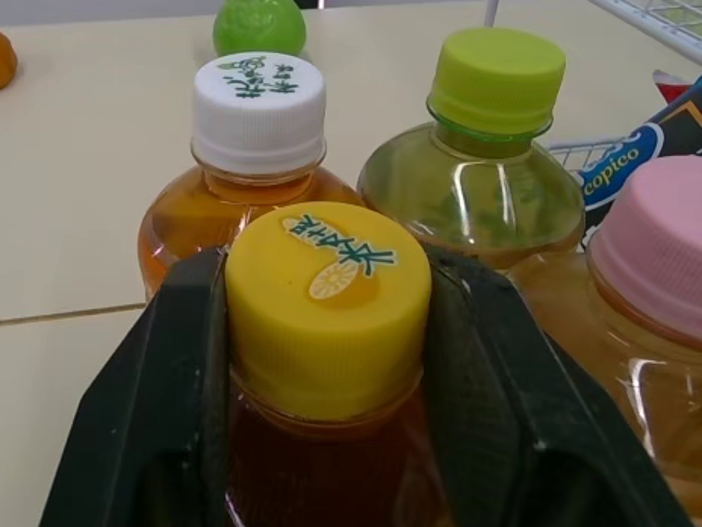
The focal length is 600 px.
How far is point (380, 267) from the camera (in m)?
0.086
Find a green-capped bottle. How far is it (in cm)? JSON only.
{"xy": [495, 87], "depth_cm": 13.7}
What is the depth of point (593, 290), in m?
0.105
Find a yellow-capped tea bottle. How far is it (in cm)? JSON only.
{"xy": [327, 297], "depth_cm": 8.1}
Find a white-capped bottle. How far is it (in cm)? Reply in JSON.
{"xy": [259, 114], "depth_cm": 12.0}
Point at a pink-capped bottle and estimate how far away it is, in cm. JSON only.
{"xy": [690, 243], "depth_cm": 9.0}
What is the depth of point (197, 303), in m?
0.076
